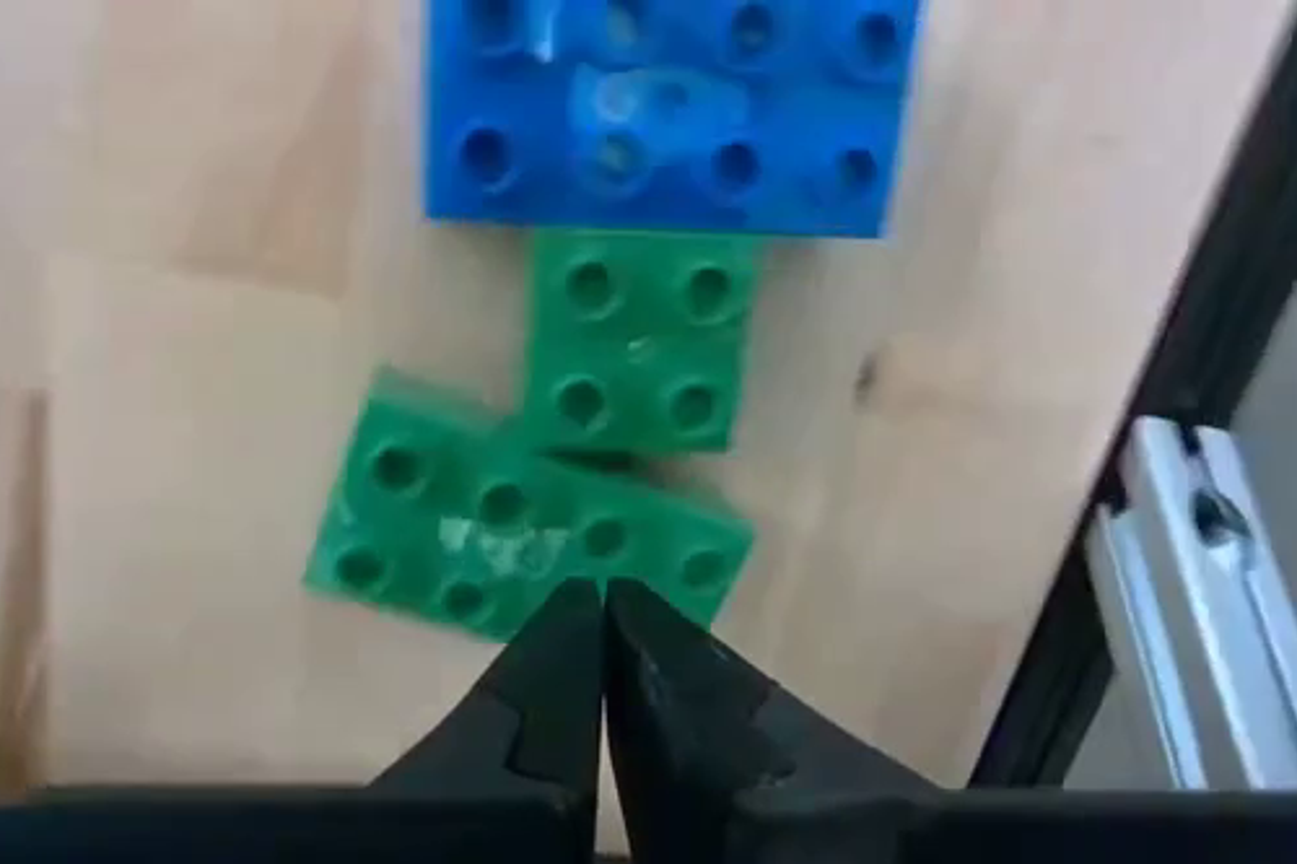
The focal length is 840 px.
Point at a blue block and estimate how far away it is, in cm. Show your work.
Pixel: (654, 115)
Opposite edges: (429, 118), (901, 118)
Size in the image = 901 - 429 = 472 px
True size: about 6.6 cm
Distance from the camera = focal length * true size / size in the image = 840 * 6.6 / 472 = 11.7 cm
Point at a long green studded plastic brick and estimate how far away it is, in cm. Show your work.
Pixel: (468, 520)
Opposite edges: (341, 474), (713, 612)
Size in the image = sqrt((713 - 341)^2 + (612 - 474)^2) = 397 px
True size: about 6.7 cm
Distance from the camera = focal length * true size / size in the image = 840 * 6.7 / 397 = 14.2 cm
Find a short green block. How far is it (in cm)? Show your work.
Pixel: (642, 297)
Opposite edges: (631, 449), (645, 234)
Size in the image = sqrt((645 - 631)^2 + (449 - 234)^2) = 215 px
True size: about 3.3 cm
Distance from the camera = focal length * true size / size in the image = 840 * 3.3 / 215 = 12.9 cm
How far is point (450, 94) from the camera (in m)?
0.113
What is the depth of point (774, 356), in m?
0.146
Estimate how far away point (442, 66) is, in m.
0.112
